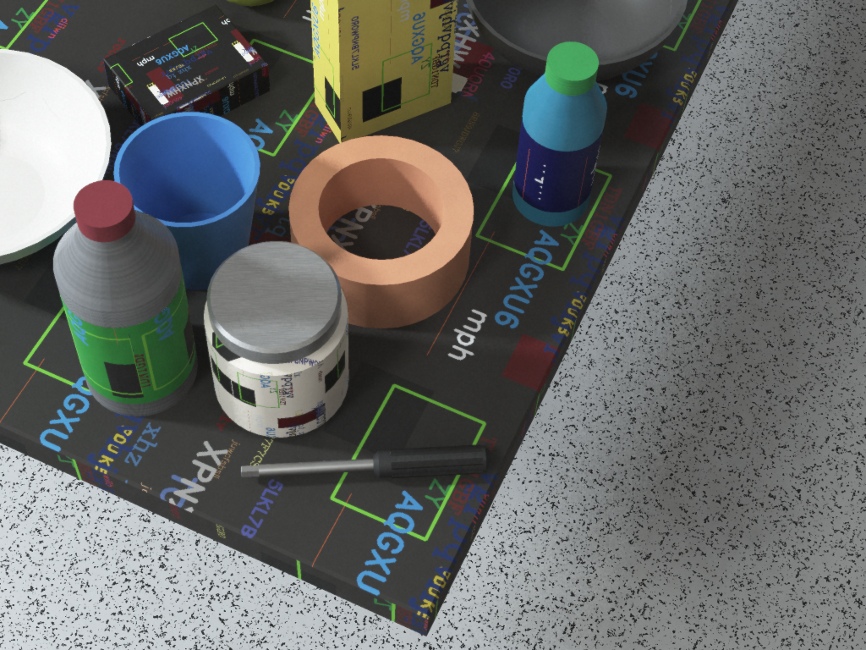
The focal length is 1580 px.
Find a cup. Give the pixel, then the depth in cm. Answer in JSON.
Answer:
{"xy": [194, 186], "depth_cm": 98.0}

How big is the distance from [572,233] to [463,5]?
20.6 centimetres

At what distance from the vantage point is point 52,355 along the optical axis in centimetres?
94.3

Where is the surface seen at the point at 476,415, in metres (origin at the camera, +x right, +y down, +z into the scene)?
(0.026, 0.053, 0.932)

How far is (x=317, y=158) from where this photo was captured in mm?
969

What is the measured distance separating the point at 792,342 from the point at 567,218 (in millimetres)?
901

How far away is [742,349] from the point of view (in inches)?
71.96

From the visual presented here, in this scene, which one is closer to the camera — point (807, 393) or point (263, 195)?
point (263, 195)

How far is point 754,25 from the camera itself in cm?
209.9

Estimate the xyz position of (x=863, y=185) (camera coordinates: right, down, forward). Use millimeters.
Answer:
(536, -173, 1962)

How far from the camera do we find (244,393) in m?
0.876

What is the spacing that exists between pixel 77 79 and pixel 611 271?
99.4 cm

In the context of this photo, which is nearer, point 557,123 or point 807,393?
point 557,123

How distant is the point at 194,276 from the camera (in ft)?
3.128

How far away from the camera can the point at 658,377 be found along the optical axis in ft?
5.915

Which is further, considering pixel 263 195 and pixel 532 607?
pixel 532 607

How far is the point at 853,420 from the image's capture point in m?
1.782
